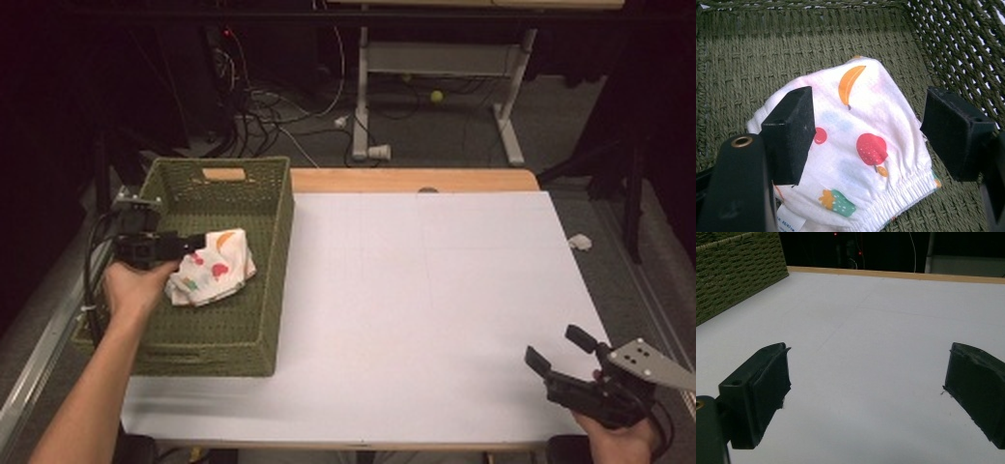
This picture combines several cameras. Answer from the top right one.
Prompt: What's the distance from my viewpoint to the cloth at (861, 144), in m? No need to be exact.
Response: 0.18

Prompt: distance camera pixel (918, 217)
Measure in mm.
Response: 186

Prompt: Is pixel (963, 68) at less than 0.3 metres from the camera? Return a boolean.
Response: True

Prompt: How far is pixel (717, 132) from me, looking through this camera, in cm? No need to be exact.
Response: 19

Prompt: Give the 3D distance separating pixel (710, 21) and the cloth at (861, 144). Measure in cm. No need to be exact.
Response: 21

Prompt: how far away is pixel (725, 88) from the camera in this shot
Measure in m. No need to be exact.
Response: 0.20

